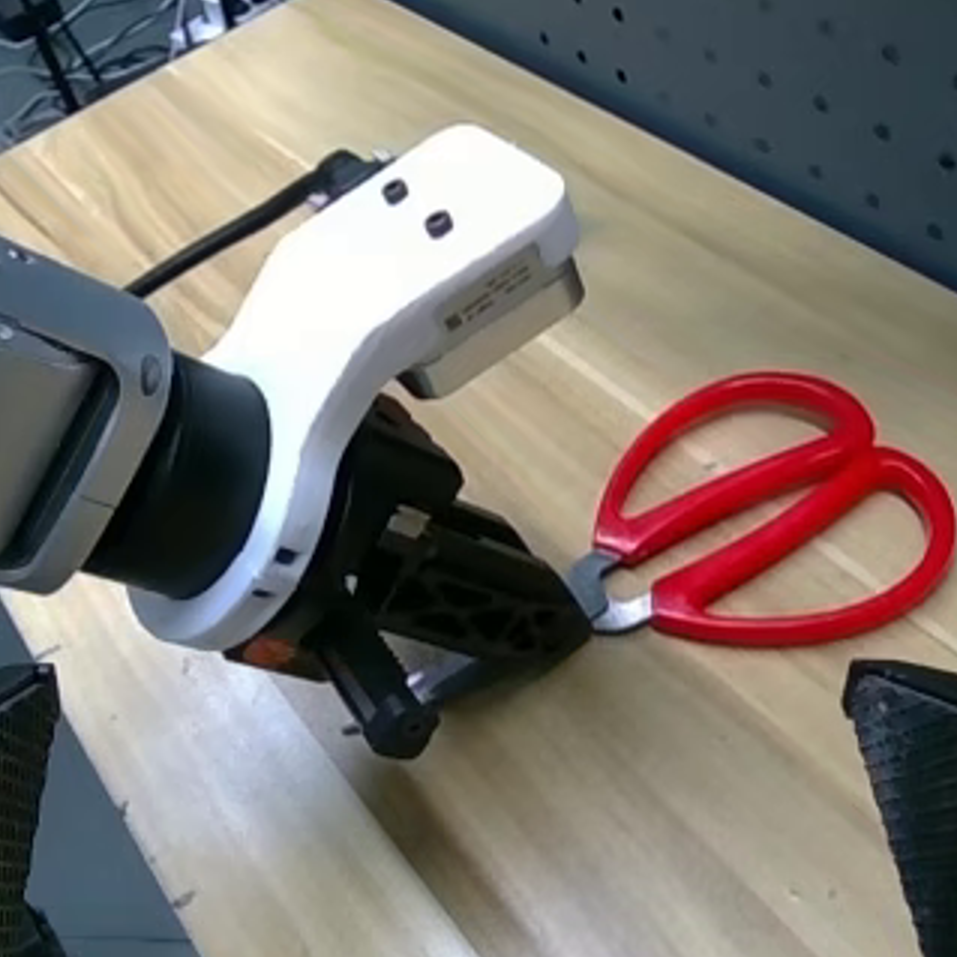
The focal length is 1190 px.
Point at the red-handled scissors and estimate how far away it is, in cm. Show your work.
Pixel: (838, 463)
Opposite edges: (603, 493), (956, 527)
Span in pixels = √((956 − 603)² + (527 − 493)²) = 355 px
True span ≈ 9.0 cm
Depth = focal length × true span ÷ span in pixels = 1190 × 9.0 ÷ 355 = 30.2 cm
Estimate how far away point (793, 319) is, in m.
0.37
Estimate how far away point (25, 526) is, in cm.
22.4
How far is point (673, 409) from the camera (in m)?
0.35
